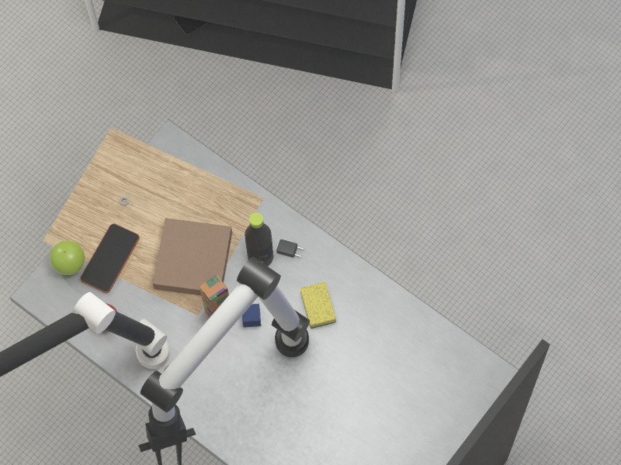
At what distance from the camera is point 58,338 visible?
3.39 meters

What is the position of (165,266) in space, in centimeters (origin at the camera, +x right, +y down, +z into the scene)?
(-33.0, 7.9, 395.4)

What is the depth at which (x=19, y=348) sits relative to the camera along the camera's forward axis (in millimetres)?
3396

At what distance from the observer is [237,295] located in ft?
10.94

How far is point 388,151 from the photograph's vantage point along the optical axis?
4923 mm

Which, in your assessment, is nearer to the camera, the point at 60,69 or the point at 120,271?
the point at 120,271

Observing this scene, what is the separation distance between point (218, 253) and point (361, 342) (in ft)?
1.26

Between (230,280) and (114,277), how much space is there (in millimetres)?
267

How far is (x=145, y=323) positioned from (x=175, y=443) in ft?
1.16

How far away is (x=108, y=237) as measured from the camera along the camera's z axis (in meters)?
4.02

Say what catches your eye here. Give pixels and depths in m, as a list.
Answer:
- sponge [317,304]: 3.929 m

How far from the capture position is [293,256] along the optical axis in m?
4.00

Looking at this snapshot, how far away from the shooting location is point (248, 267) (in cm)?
331.7

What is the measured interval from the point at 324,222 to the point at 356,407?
3.503 feet

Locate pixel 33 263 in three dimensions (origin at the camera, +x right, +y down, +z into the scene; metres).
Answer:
(-0.768, 0.087, 4.812)

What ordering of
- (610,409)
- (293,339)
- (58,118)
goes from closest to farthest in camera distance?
1. (293,339)
2. (610,409)
3. (58,118)

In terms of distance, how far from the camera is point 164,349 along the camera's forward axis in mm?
3886

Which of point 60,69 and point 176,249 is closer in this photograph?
point 176,249
